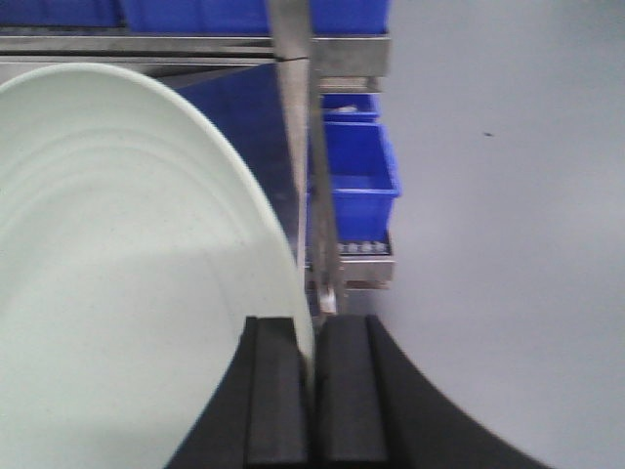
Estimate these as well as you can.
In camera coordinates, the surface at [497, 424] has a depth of 1094 mm.
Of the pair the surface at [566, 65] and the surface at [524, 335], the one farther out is the surface at [566, 65].
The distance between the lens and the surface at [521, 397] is 1056 mm.
